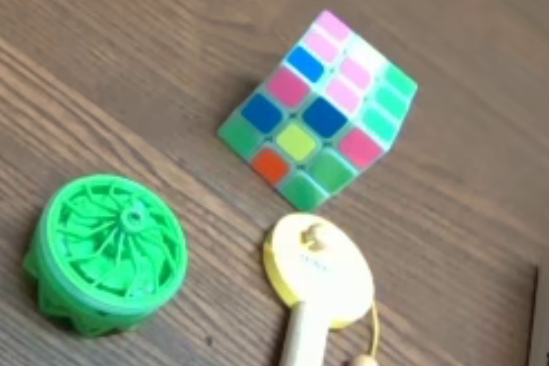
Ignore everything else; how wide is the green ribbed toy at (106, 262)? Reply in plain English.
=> From the image, the width of the green ribbed toy at (106, 262) is estimated at 50 mm.
